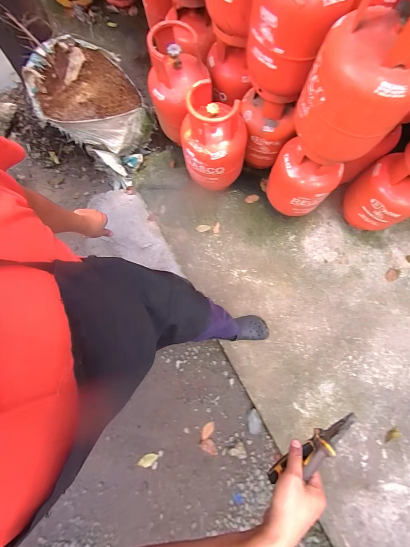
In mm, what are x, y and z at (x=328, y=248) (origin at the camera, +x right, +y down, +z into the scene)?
(693, -150, 1354)

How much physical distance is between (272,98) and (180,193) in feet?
2.258

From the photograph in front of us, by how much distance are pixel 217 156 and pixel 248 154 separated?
27.4cm

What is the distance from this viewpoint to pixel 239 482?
127.2cm

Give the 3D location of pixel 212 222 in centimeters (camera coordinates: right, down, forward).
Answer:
(4.6, -29.5, 140.1)

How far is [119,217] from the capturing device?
1.410 meters

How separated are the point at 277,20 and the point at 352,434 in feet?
5.448

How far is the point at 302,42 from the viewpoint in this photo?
677mm

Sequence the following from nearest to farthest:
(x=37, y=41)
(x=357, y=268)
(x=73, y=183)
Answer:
(x=37, y=41)
(x=357, y=268)
(x=73, y=183)

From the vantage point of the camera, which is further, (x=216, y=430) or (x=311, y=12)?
(x=216, y=430)

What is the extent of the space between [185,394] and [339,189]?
137.5 cm

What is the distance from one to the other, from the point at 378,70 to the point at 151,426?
156.1 cm

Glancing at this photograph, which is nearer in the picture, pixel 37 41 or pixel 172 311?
pixel 172 311

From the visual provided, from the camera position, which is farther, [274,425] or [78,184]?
[78,184]

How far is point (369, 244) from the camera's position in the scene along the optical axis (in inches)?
52.56

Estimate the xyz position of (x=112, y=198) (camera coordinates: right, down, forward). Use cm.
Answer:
(-49.6, -42.4, 142.8)

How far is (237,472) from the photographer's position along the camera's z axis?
1.281 m

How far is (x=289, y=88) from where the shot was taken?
0.845m

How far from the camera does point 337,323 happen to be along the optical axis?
4.257 feet

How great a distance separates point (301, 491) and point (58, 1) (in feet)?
8.118

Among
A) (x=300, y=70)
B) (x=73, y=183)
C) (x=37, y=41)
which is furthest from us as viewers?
(x=73, y=183)

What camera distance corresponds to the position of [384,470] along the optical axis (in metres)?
1.197

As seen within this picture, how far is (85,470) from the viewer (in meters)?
1.266
